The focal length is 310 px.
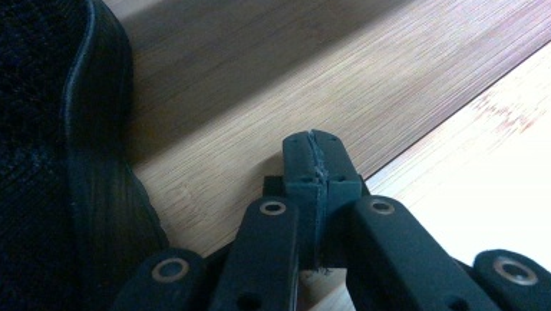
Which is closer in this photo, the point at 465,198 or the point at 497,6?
the point at 465,198

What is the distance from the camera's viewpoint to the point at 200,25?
163mm

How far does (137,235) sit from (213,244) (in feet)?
0.090

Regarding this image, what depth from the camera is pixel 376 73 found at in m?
0.134

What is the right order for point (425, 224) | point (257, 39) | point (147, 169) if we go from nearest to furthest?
1. point (425, 224)
2. point (147, 169)
3. point (257, 39)

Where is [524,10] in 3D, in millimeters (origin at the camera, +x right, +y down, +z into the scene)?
(115, -67, 140)

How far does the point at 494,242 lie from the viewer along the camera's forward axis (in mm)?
98

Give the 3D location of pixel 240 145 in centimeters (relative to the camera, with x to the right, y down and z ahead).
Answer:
(-1.4, -0.4, 12.6)

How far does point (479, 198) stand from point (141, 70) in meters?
0.155

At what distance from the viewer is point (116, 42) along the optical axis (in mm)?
145

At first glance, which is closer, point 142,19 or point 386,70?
point 386,70

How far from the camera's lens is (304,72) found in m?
0.139

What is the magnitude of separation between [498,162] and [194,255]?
110mm

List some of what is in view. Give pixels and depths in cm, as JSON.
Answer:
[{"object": "dark shoe", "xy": [39, 141], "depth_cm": 8.7}, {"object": "bottom shelf", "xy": [299, 56], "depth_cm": 14.4}]

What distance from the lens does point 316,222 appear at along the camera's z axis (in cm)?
7.8

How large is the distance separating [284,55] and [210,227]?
0.085 m

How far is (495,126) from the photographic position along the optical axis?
0.116m

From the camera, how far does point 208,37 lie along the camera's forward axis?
0.158m
